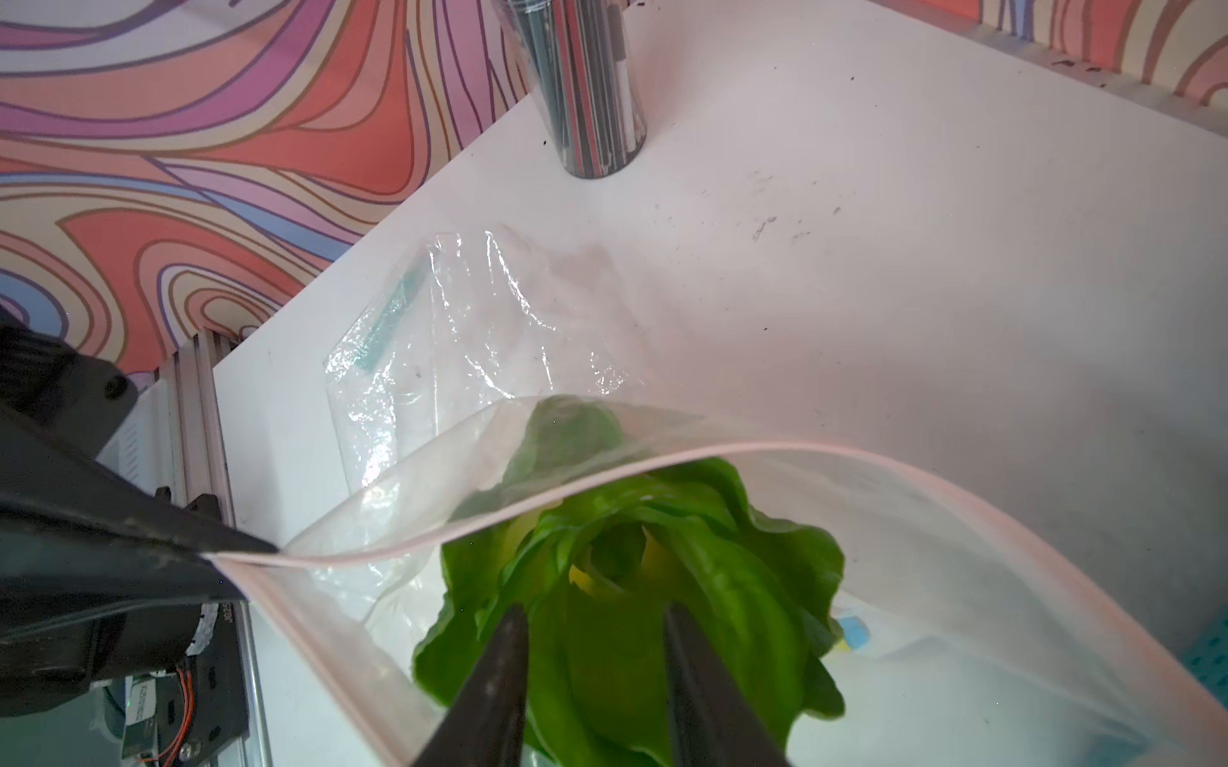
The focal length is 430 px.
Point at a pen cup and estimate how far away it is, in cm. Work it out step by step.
Location: (569, 36)
Edge pixels: (534, 94), (627, 55)
Size in the image = √((627 − 534)² + (94 − 55)²) = 101 px
Real size ≈ 7.6 cm
Distance = focal length × real size ÷ size in the image = 430 × 7.6 ÷ 101 = 32.4 cm
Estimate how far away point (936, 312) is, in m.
0.269
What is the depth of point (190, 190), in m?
0.408
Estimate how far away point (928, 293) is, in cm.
27.4
